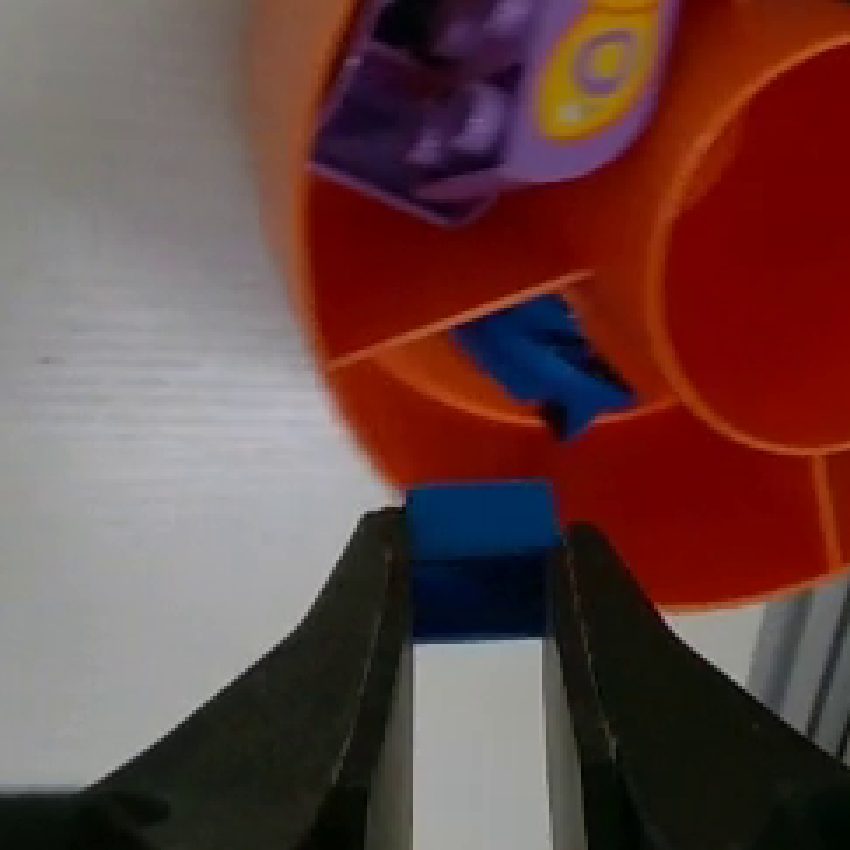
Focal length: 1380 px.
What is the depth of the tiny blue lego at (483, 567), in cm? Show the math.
True span ≈ 1.5 cm
Endpoints: (480, 485), (487, 639)
Apparent span = √((487 - 480)² + (639 - 485)²) = 154 px
Distance from the camera = focal length · true span / apparent span = 1380 · 1.5 / 154 = 13.4 cm
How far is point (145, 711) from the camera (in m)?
0.326
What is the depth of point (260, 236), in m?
0.288
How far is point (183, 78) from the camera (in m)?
0.271
